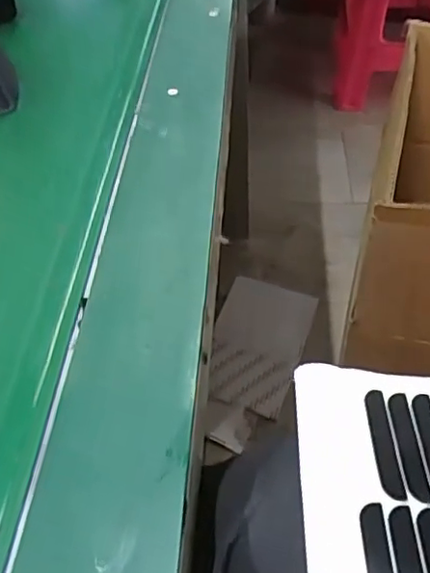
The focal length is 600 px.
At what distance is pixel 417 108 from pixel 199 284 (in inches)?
26.08

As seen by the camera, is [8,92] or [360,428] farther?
[8,92]

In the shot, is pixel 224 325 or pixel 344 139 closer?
pixel 224 325

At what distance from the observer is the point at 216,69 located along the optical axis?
1.295ft

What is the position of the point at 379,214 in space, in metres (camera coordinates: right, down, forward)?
(0.146, -0.064, 0.529)

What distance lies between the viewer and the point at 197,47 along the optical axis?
41.0cm

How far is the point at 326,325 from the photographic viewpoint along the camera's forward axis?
1.26m

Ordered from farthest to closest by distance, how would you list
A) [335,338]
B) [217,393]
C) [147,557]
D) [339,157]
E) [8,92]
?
[339,157], [335,338], [217,393], [8,92], [147,557]

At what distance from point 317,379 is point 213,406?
2.750 ft

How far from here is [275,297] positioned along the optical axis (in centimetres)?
116.3

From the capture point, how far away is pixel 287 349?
1142 millimetres

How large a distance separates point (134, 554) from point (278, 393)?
88.8cm

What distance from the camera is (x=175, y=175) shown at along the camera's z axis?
1.021 ft

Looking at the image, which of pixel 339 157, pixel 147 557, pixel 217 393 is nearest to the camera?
pixel 147 557

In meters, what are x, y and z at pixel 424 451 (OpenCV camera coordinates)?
(0.071, 0.055, 0.205)

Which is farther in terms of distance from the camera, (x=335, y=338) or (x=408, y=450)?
(x=335, y=338)

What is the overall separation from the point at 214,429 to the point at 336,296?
41.0 cm

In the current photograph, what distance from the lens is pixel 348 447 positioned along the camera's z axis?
0.20m

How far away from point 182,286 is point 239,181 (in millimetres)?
901

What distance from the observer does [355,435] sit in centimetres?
20.2

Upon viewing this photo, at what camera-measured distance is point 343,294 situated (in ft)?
4.10

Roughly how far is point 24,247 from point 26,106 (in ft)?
0.44

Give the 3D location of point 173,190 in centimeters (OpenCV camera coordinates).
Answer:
(-2.1, -4.9, 30.4)
